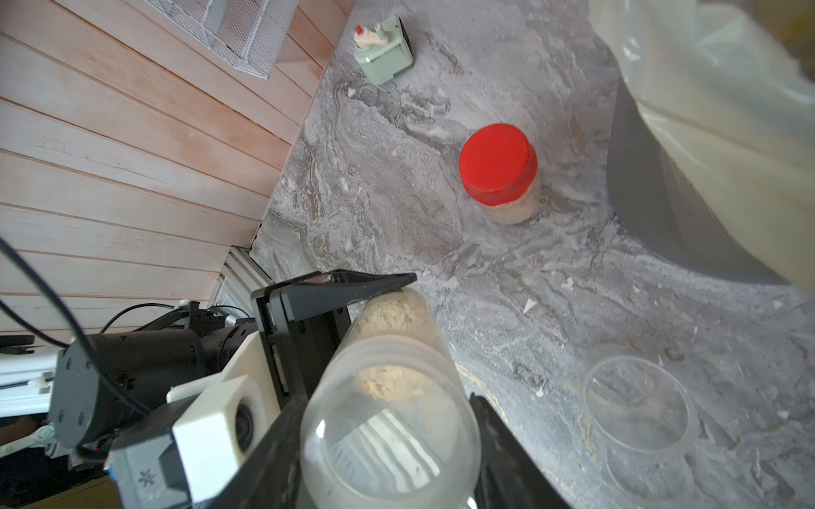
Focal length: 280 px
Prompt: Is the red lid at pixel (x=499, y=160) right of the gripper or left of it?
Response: Right

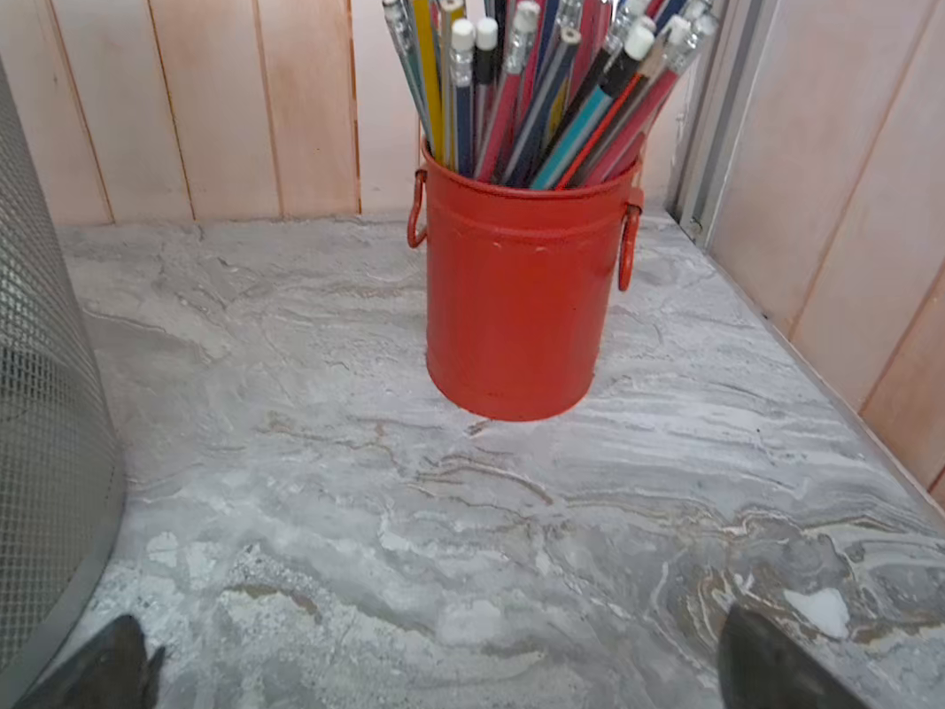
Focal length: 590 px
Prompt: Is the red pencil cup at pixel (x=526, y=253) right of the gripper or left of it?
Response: Right

